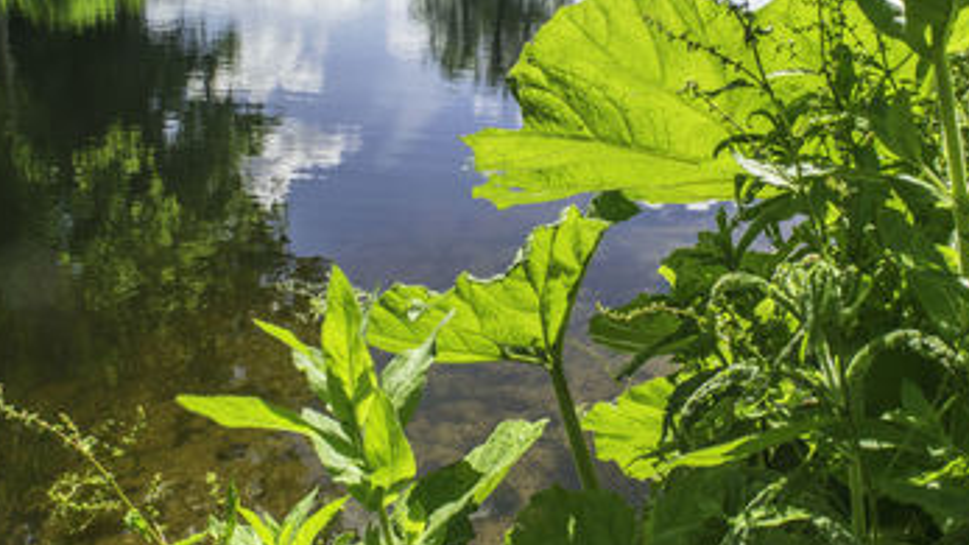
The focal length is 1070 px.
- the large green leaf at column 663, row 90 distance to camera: 97 cm
